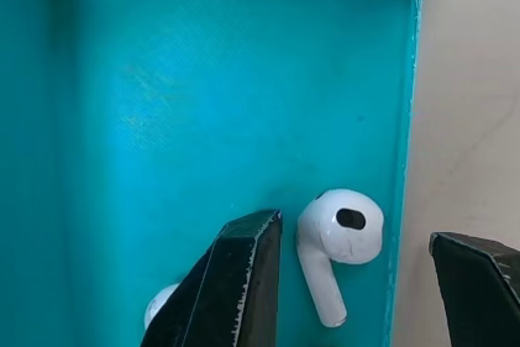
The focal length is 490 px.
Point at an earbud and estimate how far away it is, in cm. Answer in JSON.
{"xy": [334, 231], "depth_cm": 9.6}
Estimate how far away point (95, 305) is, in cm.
10.8
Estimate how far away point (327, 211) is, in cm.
9.7
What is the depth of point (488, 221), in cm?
11.1
